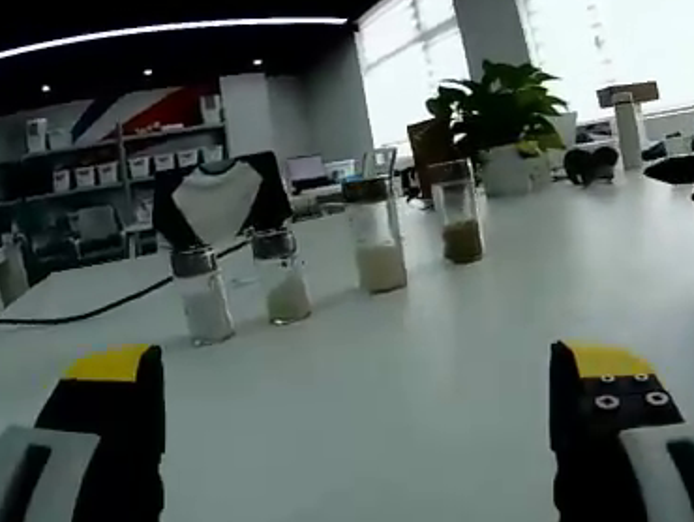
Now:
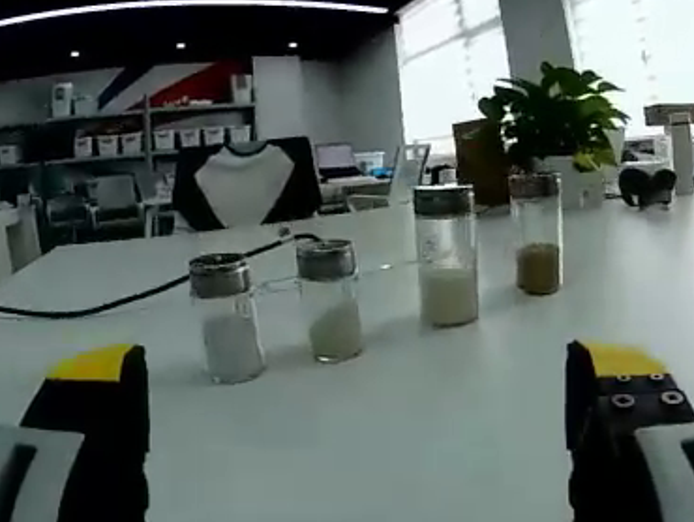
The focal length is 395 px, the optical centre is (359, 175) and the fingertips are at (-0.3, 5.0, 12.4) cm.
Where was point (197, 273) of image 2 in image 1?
[176, 259]
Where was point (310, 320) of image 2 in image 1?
[266, 292]
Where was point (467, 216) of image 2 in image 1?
[393, 200]
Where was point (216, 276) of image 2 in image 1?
[190, 259]
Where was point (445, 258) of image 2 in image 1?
[376, 237]
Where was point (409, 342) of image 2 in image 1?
[350, 306]
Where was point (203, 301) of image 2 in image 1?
[182, 280]
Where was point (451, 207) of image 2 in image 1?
[377, 194]
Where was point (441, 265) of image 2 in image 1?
[373, 243]
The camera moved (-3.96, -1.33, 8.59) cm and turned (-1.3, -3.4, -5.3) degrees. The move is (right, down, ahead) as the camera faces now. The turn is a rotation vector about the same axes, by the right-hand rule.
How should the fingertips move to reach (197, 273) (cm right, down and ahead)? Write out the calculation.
Same point in image 1: (176, 259)
Lens distortion: large, but it has little effect on this depth
With the camera's turn undone = (176, 259) rotated by (1.3, 3.4, 5.3) degrees = (198, 232)
Parallax in y = 232 - 273 = -41 px
Pixels from centre = 232 - 175 = 57 px
Depth = (focal length * move down - pixels from centre * move ahead) / parallax = (395 * (-1.33) - 57 * 8.59) / (-41) = (-525.35 - 489.63) / (-41) = -1014.98 / (-41) = 24.8 cm
Right of the camera ≈ -11.1 cm
Down from the camera ≈ 6.7 cm
Offset = (right, down, depth) - fingertips = (-11.1, 6.7, 24.8) - (-0.3, 5.0, 12.4) = (-10.8, 1.7, 12.4) cm
Between the fingers? no
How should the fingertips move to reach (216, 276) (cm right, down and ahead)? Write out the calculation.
Same point in image 1: (190, 259)
Lens distortion: large, but it has little effect on this depth
With the camera's turn undone = (190, 259) rotated by (1.3, 3.4, 5.3) degrees = (211, 233)
Parallax in y = 233 - 276 = -43 px
Pixels from centre = 233 - 175 = 58 px
Depth = (focal length * move down - pixels from centre * move ahead) / parallax = (395 * (-1.33) - 58 * 8.59) / (-43) = (-525.35 - 498.22) / (-43) = -1023.57 / (-43) = 23.8 cm
Right of the camera ≈ -9.3 cm
Down from the camera ≈ 6.5 cm
Offset = (right, down, depth) - fingertips = (-9.3, 6.5, 23.8) - (-0.3, 5.0, 12.4) = (-9.0, 1.5, 11.4) cm
Between the fingers? no
